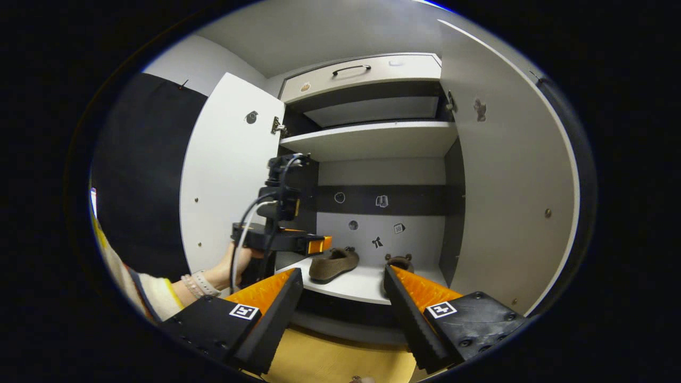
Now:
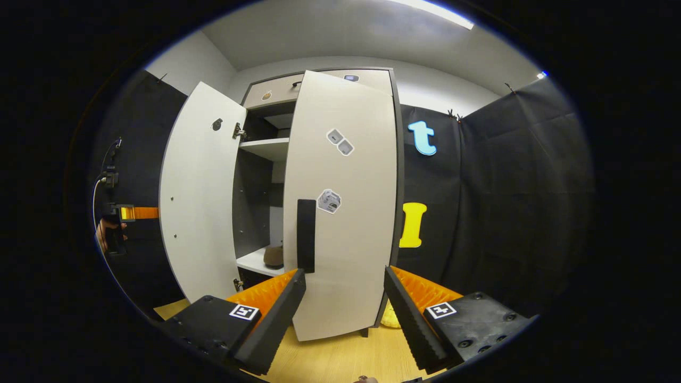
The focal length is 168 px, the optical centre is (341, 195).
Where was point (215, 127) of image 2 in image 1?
[249, 120]
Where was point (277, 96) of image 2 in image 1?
[317, 86]
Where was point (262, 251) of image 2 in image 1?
[307, 262]
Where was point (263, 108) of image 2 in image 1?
[303, 100]
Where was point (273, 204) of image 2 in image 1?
[320, 209]
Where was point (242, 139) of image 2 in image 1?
[283, 135]
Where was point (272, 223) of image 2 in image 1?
[319, 231]
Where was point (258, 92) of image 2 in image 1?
[294, 85]
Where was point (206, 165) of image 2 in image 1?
[238, 161]
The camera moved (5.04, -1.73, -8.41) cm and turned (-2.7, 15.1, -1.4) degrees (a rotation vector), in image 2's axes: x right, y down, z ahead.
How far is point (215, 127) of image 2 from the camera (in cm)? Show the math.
Same point in image 1: (249, 120)
Lens distortion: too large to triangulate
Depth ~ 34.0 cm
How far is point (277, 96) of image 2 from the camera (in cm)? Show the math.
Same point in image 1: (317, 86)
Lens distortion: too large to triangulate
Depth ~ 44.1 cm
